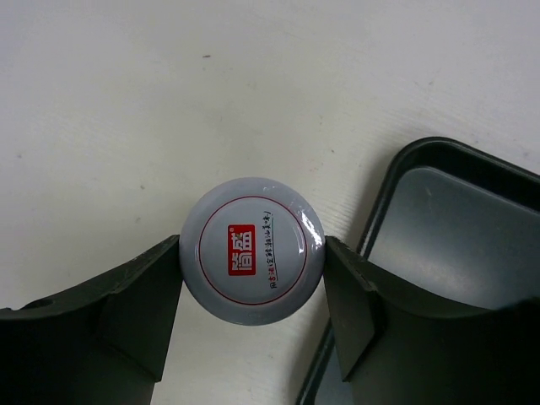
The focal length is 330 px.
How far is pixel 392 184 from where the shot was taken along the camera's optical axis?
229 millimetres

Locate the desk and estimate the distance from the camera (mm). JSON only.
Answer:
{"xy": [126, 101], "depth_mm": 256}

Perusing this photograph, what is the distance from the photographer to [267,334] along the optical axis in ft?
0.770

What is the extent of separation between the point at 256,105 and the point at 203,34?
0.075 meters

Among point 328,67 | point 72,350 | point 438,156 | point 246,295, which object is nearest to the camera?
point 72,350

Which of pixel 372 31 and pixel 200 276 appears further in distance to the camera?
pixel 372 31

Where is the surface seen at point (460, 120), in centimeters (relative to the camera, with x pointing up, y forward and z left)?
(6.9, 25.9, -15.6)

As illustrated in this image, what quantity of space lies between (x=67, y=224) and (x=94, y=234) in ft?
0.071

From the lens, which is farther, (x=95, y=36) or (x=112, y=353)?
(x=95, y=36)

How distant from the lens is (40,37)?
26.3cm

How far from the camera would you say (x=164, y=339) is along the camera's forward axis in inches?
4.67

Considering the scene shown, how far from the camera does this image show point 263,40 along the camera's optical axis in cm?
26.5

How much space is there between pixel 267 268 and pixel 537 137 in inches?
10.35

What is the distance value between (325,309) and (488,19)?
0.896 feet

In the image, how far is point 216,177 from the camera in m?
0.249

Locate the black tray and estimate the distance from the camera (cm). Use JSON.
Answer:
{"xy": [472, 228], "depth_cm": 24.7}

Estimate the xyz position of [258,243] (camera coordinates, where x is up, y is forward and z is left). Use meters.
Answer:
(-0.015, 0.132, 0.002)

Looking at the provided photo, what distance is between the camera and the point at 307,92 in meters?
0.260

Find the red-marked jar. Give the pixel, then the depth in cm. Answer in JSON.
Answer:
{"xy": [252, 261], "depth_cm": 13.2}

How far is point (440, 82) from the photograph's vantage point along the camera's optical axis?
26.3cm
